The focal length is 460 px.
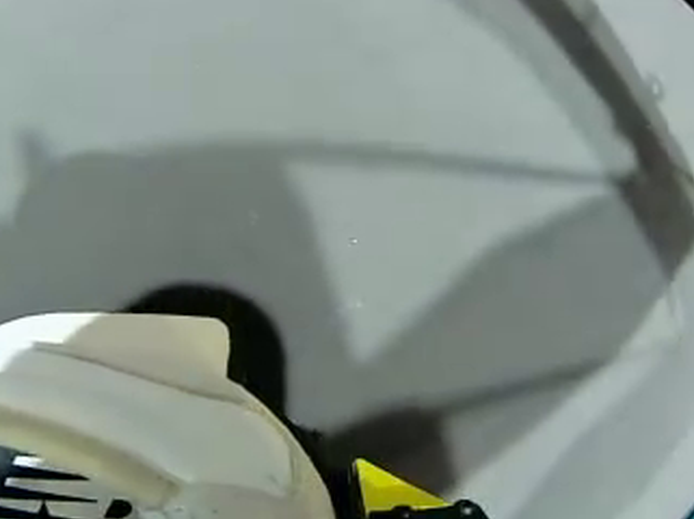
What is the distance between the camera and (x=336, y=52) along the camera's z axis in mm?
199

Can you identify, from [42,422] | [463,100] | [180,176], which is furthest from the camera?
[463,100]

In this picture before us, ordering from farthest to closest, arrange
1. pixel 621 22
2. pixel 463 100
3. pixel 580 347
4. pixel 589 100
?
pixel 621 22, pixel 589 100, pixel 580 347, pixel 463 100

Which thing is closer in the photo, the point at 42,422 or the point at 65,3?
the point at 42,422

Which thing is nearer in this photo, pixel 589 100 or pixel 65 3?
pixel 65 3

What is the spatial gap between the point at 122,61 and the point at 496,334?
0.703 ft

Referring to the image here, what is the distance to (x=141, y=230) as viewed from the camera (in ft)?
0.518

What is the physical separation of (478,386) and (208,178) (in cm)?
15.8

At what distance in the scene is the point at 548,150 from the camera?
252 mm

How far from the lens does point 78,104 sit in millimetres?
150

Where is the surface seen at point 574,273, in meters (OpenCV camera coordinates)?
(0.136, 0.006, 0.252)

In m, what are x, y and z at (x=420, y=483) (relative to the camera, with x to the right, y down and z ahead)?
(0.035, 0.105, 0.196)

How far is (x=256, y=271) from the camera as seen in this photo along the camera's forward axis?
175 millimetres

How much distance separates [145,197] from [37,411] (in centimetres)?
10.8

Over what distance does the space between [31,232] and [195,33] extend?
0.346 feet

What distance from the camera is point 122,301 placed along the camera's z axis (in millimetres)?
153

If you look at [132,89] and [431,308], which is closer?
[132,89]

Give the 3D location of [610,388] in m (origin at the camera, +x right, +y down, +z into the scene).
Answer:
(0.178, 0.083, 0.263)

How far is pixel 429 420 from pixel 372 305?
61 millimetres

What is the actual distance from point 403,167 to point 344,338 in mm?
82

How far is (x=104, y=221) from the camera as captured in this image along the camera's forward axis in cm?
15.2

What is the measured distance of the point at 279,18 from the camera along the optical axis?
18.9cm

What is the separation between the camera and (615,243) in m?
0.275
